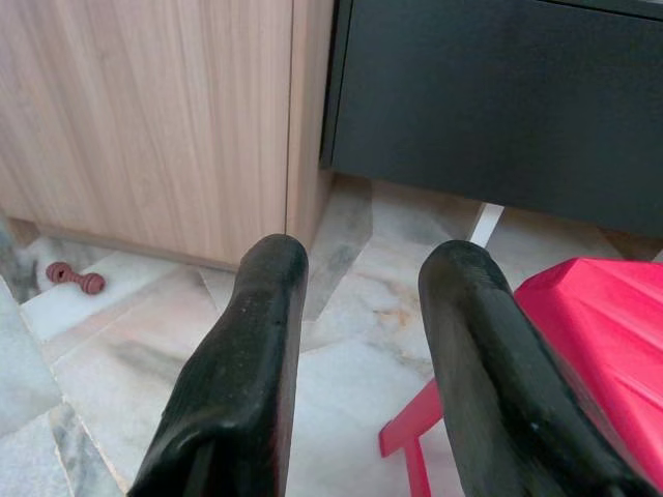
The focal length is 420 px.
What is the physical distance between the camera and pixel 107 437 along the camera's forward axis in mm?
629

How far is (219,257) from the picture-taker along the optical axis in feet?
2.535

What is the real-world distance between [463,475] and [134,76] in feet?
2.030

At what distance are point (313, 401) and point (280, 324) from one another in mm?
683

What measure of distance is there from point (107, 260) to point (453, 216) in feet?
2.721

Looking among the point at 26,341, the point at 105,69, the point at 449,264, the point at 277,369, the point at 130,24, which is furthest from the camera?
the point at 26,341

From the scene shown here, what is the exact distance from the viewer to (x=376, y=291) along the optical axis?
0.896 meters

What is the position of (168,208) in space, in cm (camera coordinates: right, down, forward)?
(-28.4, -6.8, 71.1)

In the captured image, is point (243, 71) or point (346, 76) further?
point (346, 76)

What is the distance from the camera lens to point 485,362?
0.064 m

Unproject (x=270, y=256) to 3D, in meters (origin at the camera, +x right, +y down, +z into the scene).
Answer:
(-0.014, 0.002, 0.093)

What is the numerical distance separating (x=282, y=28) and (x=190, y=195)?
0.316 meters

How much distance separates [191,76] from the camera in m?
0.537

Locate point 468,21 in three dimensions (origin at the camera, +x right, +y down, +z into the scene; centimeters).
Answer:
(18.7, -32.2, 59.1)

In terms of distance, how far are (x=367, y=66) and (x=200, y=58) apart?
262mm

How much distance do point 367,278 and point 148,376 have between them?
0.465 m

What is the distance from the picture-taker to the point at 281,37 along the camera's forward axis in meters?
0.484

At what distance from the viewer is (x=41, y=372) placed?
0.687m

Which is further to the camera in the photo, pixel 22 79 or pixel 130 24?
pixel 22 79

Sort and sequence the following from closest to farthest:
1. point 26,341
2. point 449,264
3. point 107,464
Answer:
point 449,264, point 107,464, point 26,341

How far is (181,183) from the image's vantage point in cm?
66.7

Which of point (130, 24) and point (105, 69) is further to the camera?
point (105, 69)

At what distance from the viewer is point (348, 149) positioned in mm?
764
